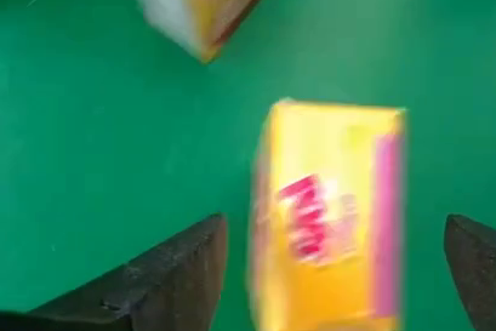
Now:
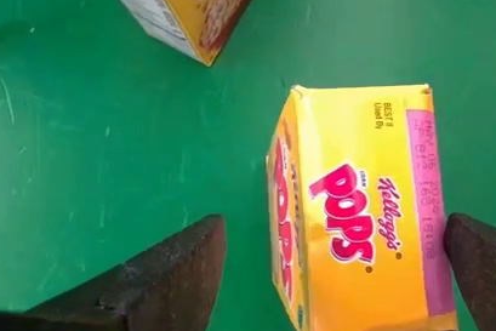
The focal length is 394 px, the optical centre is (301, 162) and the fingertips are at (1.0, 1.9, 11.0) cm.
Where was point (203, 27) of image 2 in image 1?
[210, 25]
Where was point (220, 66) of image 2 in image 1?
[217, 63]
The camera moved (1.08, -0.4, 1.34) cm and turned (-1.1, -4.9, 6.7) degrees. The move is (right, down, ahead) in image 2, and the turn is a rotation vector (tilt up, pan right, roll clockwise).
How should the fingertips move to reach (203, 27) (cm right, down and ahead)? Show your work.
Same point in image 1: (210, 25)
Lens distortion: small
With the camera's turn undone = (210, 25) rotated by (1.1, 4.9, -6.7) degrees = (229, 28)
Parallax in x = 229 - 203 = 26 px
Pixels from centre = 229 - 301 = -72 px
Depth = (focal length * move right - pixels from centre * move ahead) / parallax = (394 * 1.08 - (-72) * 1.34) / 26 = (425.52 - (-96.48)) / 26 = 522 / 26 = 20.1 cm
Right of the camera = (x - centre x) * depth / focal length = (203 - 301) * 20.1 / 394 = -5.0 cm
Down from the camera = (y - centre y) * depth / focal length = (27 - 162) * 20.1 / 394 = -6.9 cm
From the fingertips = (right, down, depth) - fingertips = (-5.0, -6.9, 20.1) - (1.0, 1.9, 11.0) = (-6.0, -8.8, 9.1) cm
Would closing now pinch that exact spot? no
